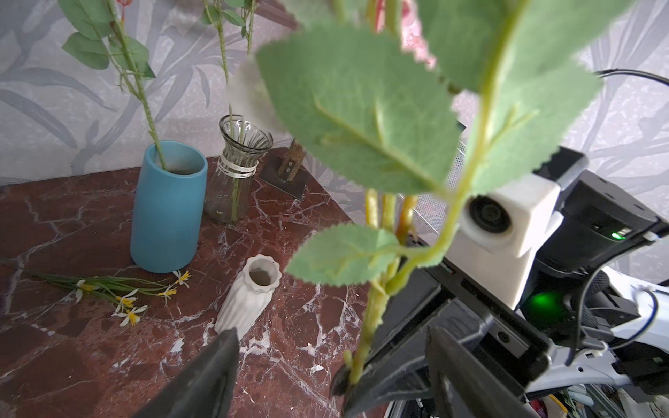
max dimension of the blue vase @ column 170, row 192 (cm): 22
